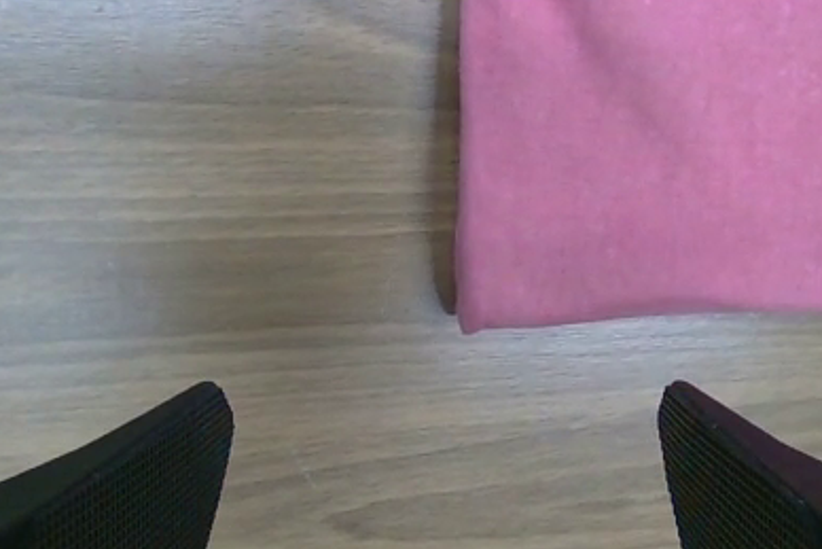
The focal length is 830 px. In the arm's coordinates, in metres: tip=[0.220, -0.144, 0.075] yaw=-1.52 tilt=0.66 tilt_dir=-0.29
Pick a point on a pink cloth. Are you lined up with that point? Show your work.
Pink cloth: pixel (803, 37)
Where the gripper would land, going straight down: (385, 298)
Gap right in the picture ≈ 0.104 m
Gap up in the picture ≈ 0.063 m
Picture right, in the arm's axes = (cos(yaw), sin(yaw)) = (cos(-1.52), sin(-1.52)) = (0.051, -0.999)
Picture up, in the arm's axes = (-sin(yaw), cos(yaw)) = (0.999, 0.051)
Move = gap right * picture right + gap up * picture up = 0.104 * (0.051, -0.999) + 0.063 * (0.999, 0.051) = (0.068, -0.101) m
New position = tip + move = (0.220, -0.144) + (0.068, -0.101) = (0.288, -0.245) m
Distance to move = sqrt(0.068^2 + (-0.101)^2) = 0.122 m
Lined up (within 0.02 m)? 0.122 >= 0.02, so no
